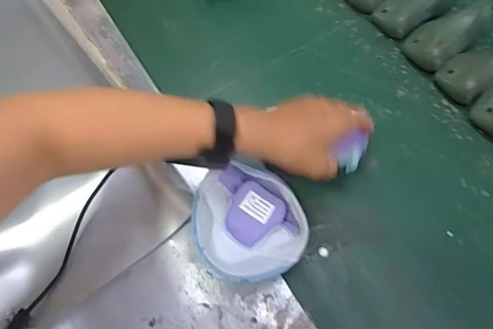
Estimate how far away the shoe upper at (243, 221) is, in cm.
47.9
